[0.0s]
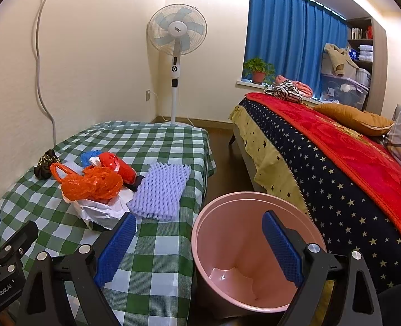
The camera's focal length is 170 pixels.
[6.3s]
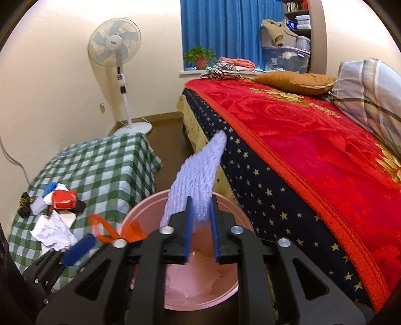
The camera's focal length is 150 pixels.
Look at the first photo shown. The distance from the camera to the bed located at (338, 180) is 9.2 inches.
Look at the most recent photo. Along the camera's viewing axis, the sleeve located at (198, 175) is 6.2 inches out.
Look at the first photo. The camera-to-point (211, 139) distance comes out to 57.9 inches.
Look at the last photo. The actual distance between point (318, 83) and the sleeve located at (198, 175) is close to 33.0 inches.
